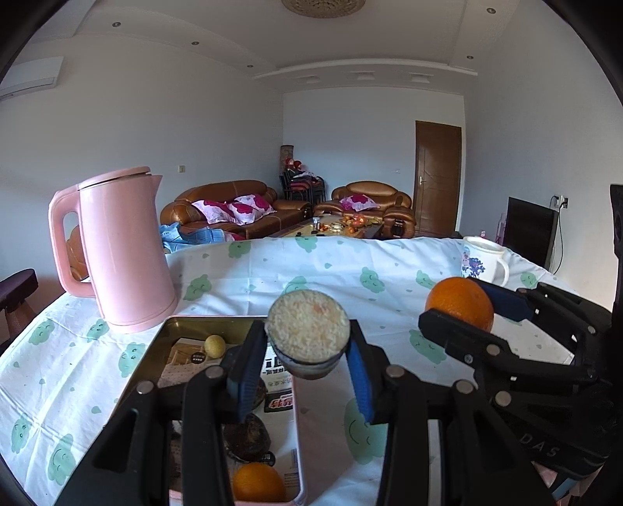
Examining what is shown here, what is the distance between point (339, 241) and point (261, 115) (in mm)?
4183

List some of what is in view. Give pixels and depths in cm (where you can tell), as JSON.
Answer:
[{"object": "tall pink kettle", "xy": [124, 249], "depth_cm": 25.2}, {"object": "metal tray", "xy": [154, 352], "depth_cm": 20.0}, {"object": "dark fruit", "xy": [245, 435], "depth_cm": 13.7}, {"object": "orange", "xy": [257, 482]}, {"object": "small yellow fruit", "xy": [215, 345], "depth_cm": 24.2}]

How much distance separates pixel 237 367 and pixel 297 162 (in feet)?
15.060

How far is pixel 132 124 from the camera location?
165.6 cm

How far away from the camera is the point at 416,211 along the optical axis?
394.1 centimetres

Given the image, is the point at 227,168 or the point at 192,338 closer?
the point at 192,338

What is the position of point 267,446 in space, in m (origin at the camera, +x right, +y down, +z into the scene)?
(-0.028, 0.138, 0.143)

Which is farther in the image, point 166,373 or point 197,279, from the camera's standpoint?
point 197,279

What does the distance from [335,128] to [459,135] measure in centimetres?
237.0

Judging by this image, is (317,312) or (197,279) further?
(197,279)

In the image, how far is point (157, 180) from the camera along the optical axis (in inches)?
11.44

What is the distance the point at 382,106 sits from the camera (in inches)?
136.59

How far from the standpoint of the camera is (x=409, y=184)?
3806 millimetres

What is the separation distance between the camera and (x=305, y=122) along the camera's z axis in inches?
160.85

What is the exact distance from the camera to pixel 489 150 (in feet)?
7.114

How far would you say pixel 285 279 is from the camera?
0.423m

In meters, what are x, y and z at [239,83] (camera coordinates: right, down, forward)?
(-1.049, -2.930, 2.879)

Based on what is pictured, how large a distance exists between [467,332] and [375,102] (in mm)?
4721
